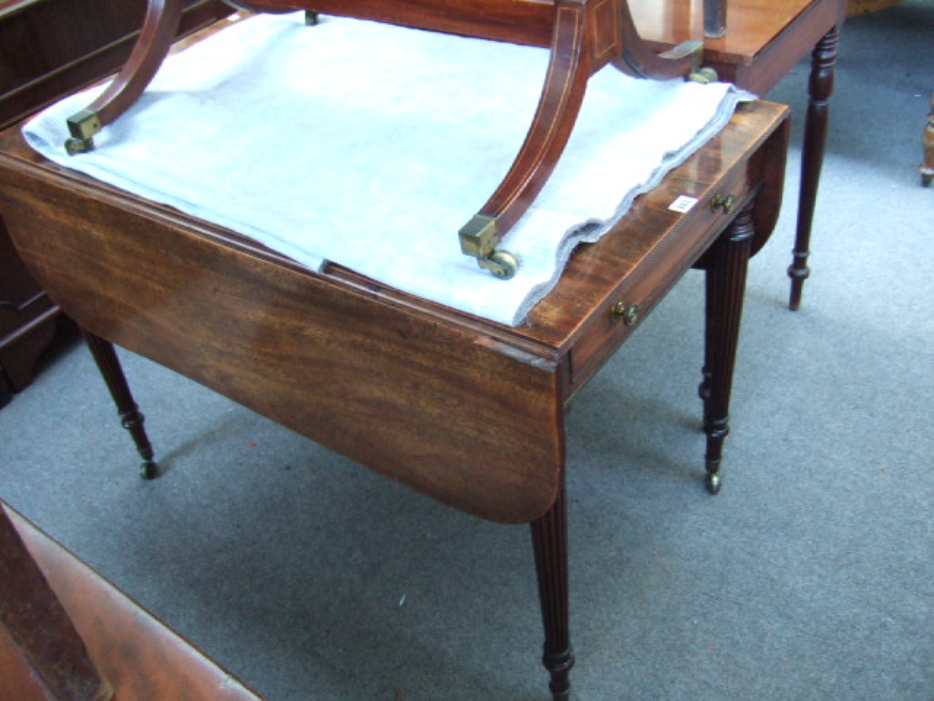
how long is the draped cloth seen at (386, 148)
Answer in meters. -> 0.93
